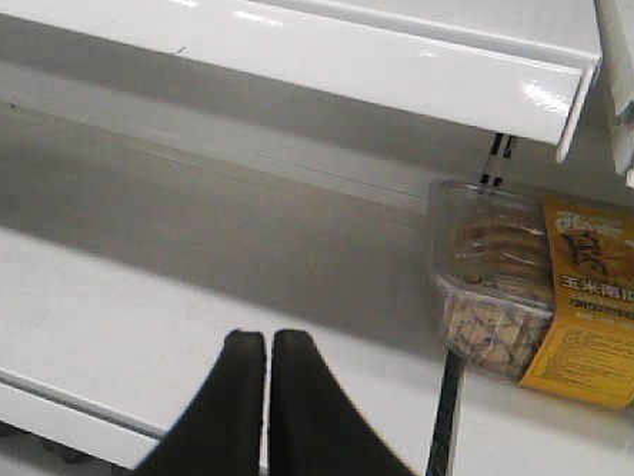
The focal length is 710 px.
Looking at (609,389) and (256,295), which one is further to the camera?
(256,295)

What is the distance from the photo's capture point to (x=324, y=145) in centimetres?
69.9

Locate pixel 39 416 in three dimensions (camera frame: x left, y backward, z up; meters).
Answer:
(0.189, -0.478, -0.122)

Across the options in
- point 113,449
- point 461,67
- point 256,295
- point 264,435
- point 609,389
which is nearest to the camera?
point 264,435

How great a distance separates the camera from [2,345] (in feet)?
1.66

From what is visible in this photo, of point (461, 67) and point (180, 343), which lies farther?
point (180, 343)

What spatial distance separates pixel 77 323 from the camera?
533 mm

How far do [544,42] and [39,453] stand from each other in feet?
2.33

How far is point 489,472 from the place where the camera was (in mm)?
471

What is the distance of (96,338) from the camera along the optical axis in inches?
20.65

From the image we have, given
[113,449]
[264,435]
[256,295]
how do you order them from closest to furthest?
[264,435] < [113,449] < [256,295]

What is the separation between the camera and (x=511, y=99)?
0.878 ft

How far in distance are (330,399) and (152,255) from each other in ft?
1.77

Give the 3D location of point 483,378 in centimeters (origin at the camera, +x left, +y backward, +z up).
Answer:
(-12.3, -53.9, -10.4)

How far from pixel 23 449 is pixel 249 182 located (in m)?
0.38

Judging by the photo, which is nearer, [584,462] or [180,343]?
[584,462]

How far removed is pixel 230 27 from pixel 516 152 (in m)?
0.43

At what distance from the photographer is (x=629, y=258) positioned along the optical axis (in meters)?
0.53

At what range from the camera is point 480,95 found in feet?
0.89

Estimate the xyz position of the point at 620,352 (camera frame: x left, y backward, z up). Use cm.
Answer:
(-19.7, -48.1, -7.4)

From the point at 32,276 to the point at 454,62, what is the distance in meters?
0.43

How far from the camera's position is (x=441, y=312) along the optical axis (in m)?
0.53

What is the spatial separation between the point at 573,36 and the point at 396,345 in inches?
12.85
